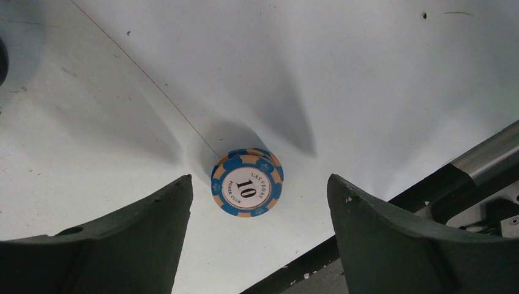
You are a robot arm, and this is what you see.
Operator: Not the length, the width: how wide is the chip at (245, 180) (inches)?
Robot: 1.6 in
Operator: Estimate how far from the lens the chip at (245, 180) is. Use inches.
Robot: 5.8 in
